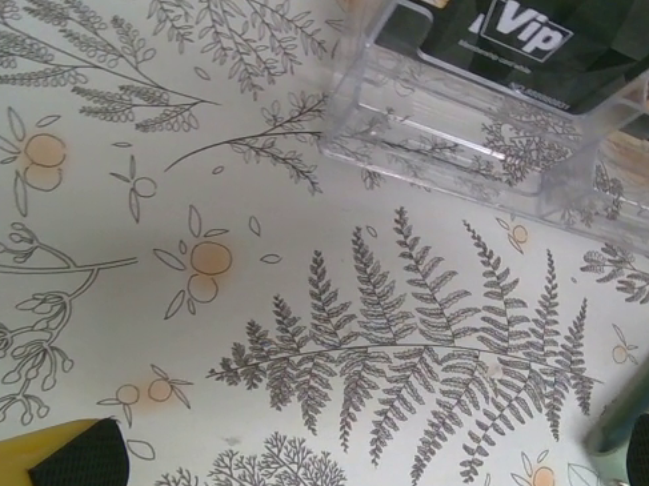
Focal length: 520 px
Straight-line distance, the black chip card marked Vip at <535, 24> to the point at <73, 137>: 5.8 in.
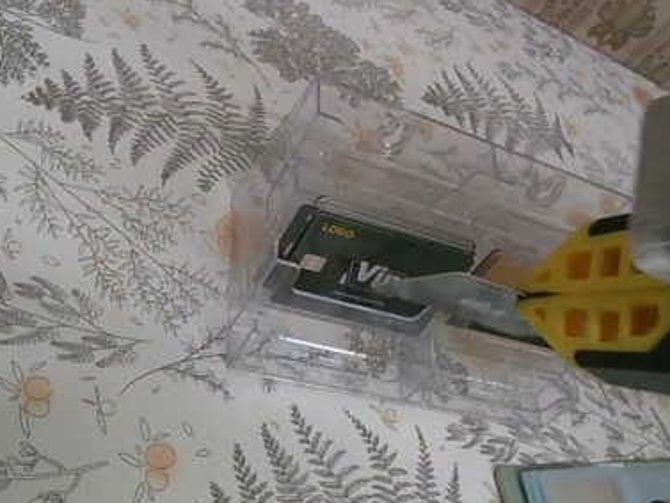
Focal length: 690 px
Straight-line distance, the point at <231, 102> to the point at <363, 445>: 8.5 in.
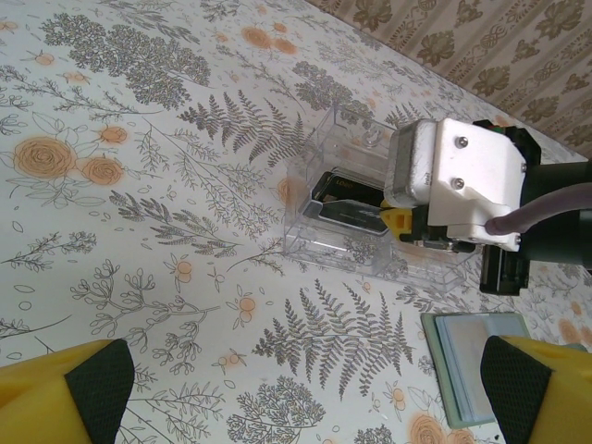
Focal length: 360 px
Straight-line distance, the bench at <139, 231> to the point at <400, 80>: 18.9 in.
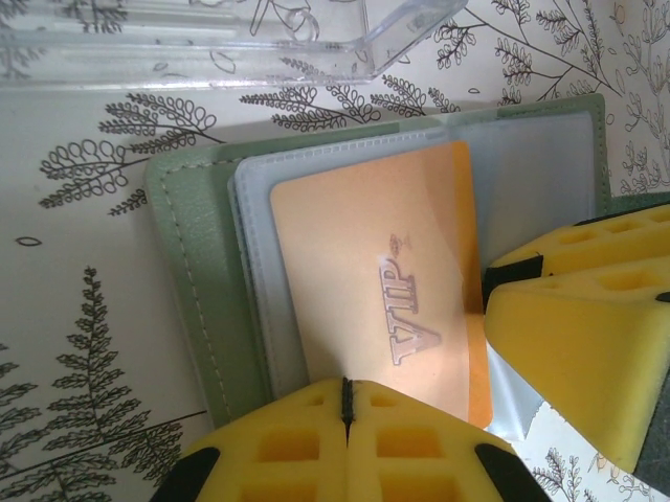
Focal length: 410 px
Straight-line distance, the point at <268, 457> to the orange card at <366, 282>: 1.6 in.
